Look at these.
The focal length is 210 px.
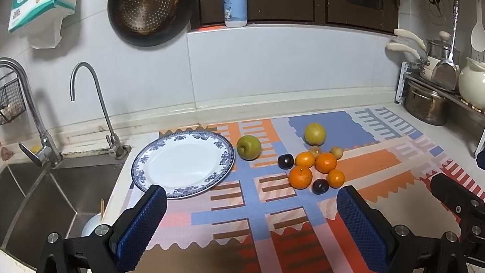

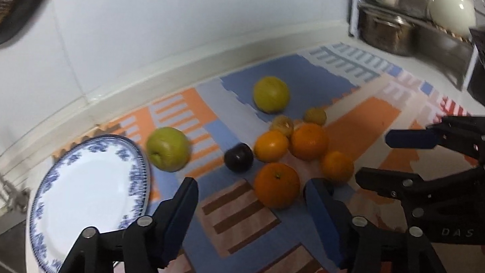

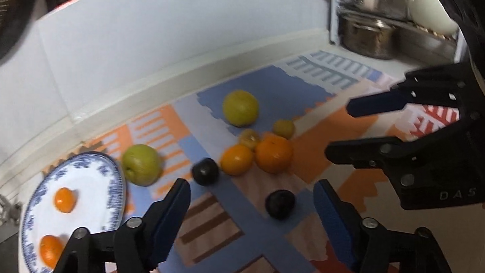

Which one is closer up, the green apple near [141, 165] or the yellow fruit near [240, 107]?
green apple

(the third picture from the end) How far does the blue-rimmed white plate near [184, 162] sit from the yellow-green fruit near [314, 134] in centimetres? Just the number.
27.9

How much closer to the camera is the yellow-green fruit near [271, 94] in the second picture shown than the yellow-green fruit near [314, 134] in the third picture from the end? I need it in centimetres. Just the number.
16.6

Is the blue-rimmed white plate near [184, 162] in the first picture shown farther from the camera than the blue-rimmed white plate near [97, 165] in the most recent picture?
Yes.

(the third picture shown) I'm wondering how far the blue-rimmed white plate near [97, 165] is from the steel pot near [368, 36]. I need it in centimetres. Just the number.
66.1

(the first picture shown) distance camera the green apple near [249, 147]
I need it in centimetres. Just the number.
39.1

